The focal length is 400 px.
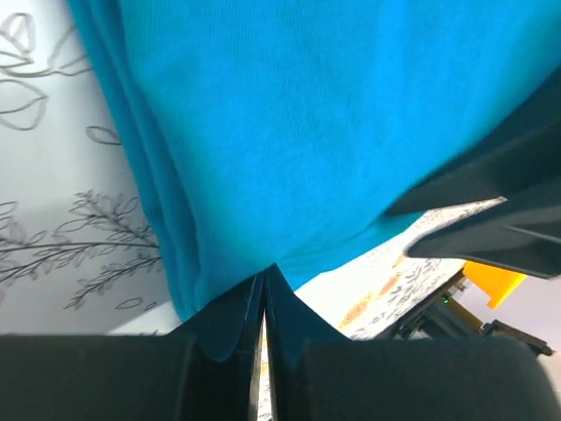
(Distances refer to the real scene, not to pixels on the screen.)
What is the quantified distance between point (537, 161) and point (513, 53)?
46 mm

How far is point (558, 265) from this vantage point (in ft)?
0.604

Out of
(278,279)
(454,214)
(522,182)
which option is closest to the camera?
(278,279)

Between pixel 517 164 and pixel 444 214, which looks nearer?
pixel 517 164

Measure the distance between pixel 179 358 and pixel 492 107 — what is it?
0.166 m

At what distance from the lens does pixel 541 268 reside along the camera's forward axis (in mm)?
184

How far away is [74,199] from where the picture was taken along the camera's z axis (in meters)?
0.087

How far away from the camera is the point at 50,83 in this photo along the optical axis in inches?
2.76

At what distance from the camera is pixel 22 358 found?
31 millimetres

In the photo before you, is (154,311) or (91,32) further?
(154,311)

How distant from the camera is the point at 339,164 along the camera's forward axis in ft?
0.408

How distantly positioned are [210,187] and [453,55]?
3.76 inches

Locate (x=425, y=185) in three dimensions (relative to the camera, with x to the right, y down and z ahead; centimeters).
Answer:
(6.0, -1.0, 16.8)

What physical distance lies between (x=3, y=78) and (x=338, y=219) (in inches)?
4.12

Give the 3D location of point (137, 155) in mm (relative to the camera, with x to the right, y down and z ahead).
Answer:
(-32, -12, 89)

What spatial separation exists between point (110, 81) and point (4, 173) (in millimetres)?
26

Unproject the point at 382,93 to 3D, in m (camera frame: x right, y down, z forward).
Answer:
(0.031, -0.035, 0.123)

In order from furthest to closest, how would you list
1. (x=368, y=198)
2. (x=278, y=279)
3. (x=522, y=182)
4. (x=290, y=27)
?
(x=522, y=182)
(x=368, y=198)
(x=278, y=279)
(x=290, y=27)

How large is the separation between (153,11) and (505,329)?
56.2 cm

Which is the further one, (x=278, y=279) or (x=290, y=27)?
(x=278, y=279)

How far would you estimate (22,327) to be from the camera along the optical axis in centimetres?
9.8

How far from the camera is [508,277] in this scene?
20.61 inches

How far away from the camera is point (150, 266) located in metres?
0.118
